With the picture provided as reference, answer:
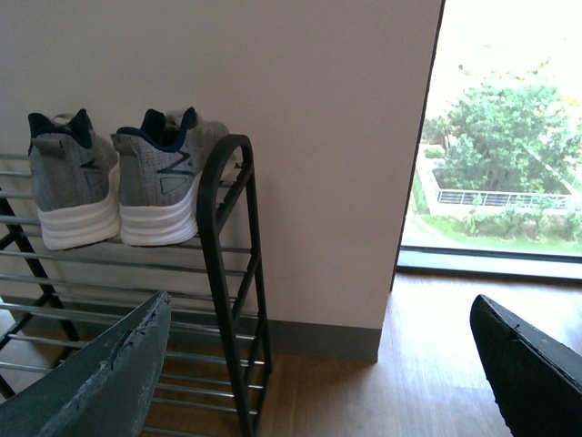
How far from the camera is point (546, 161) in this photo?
100.8 centimetres

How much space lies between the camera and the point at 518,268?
1.14 m

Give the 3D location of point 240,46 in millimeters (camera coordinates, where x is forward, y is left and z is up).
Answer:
(486, 68, 237)

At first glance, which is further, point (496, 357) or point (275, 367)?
point (275, 367)

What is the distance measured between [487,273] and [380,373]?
1.776 feet

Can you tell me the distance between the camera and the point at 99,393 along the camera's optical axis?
0.07 metres

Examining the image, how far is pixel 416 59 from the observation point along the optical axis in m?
0.48

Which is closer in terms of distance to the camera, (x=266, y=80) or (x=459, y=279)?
(x=266, y=80)

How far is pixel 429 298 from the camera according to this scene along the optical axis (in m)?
1.03

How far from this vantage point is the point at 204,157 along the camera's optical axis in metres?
0.39

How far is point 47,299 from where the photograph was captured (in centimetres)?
75.7

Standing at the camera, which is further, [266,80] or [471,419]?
[471,419]

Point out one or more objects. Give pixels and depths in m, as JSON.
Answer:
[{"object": "shoes", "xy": [162, 177], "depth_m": 0.351}]

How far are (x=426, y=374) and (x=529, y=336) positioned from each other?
84.1 centimetres

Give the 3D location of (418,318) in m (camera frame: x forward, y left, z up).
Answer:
(0.964, -0.341, -0.255)

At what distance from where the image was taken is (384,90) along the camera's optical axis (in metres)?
0.50

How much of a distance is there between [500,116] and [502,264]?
48.5 cm

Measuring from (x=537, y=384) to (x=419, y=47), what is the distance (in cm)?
48.8
